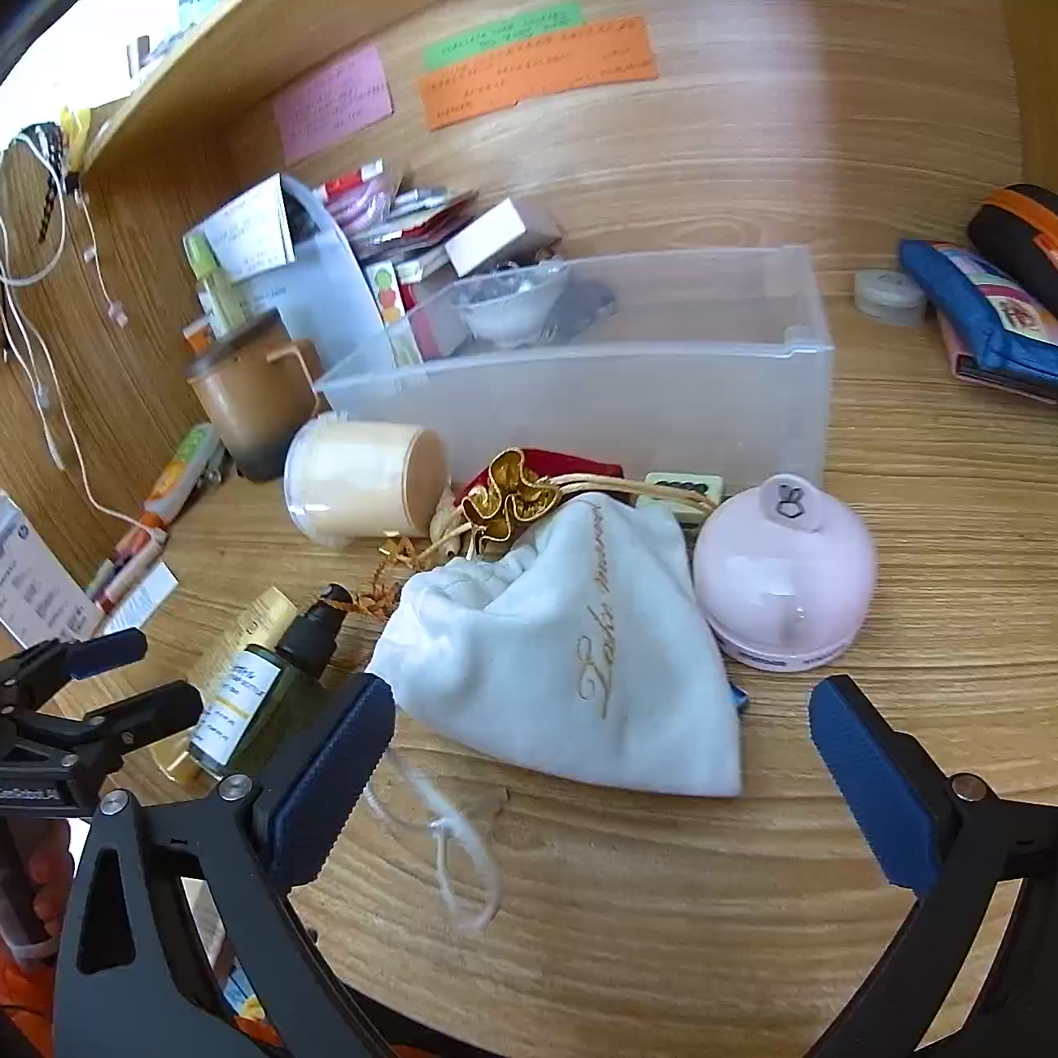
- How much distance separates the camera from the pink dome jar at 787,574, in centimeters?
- Approximately 13.3 centimeters
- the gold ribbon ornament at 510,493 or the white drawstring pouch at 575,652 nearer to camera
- The white drawstring pouch
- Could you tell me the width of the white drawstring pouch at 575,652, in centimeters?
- Approximately 8.9 centimeters
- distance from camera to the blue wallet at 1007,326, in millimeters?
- Approximately 189 millimeters
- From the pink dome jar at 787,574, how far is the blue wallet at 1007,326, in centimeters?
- Approximately 22.2 centimeters
